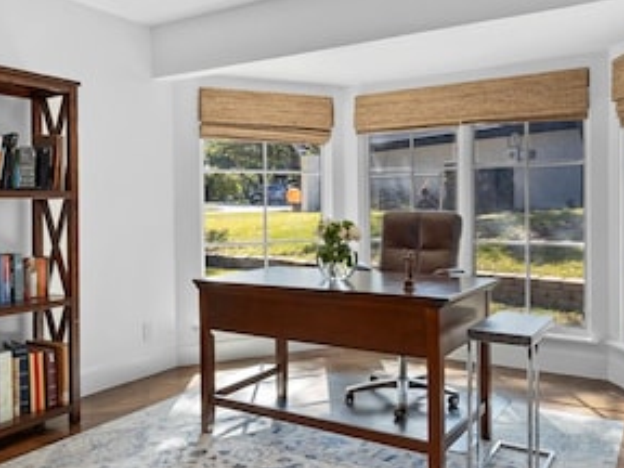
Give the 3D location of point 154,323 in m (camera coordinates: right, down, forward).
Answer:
(-1.10, 0.62, 4.47)

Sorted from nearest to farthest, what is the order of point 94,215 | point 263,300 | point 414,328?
point 414,328, point 263,300, point 94,215

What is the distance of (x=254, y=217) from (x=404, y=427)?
7.73 ft

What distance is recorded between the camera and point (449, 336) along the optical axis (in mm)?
2704

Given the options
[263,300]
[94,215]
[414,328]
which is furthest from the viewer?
[94,215]

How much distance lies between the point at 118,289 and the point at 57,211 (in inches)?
26.8

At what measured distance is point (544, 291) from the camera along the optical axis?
14.3 feet

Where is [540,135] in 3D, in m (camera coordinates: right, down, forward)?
(1.63, -0.71, 4.30)

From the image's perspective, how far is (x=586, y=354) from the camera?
13.4 ft

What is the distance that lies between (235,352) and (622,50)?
3.35 metres

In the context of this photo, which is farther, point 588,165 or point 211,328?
point 588,165

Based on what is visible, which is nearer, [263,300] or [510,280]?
[263,300]

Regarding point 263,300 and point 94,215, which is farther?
point 94,215

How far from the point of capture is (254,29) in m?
3.86

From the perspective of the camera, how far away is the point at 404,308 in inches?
104

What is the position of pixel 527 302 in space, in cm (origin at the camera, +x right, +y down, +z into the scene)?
(155, 48, 441)

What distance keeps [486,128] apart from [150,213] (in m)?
2.51

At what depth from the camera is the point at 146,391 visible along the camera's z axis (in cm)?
403

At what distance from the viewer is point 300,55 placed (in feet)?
12.2

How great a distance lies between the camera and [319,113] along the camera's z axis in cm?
497

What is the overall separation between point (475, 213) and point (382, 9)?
1899 millimetres

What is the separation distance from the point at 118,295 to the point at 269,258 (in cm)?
123

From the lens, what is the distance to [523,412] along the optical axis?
11.5ft
